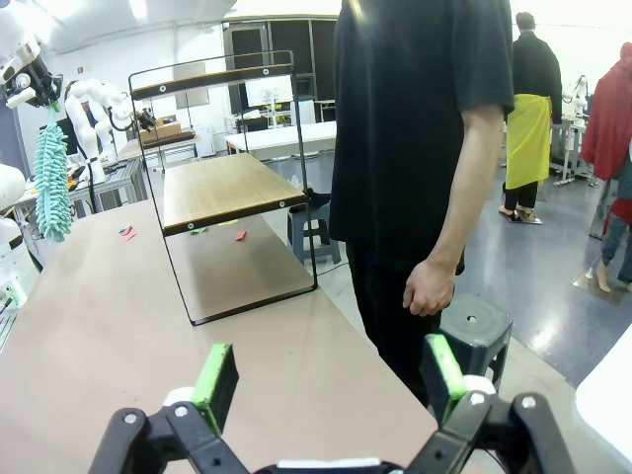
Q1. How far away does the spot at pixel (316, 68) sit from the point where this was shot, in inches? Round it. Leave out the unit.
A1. 288

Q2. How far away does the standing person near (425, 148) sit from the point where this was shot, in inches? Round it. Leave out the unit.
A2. 21

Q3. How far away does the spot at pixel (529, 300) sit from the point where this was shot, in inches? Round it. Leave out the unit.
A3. 75

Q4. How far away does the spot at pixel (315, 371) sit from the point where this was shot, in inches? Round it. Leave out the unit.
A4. 16

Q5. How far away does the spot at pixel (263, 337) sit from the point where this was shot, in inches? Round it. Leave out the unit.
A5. 19

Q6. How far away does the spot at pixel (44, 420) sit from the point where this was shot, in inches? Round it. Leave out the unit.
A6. 13

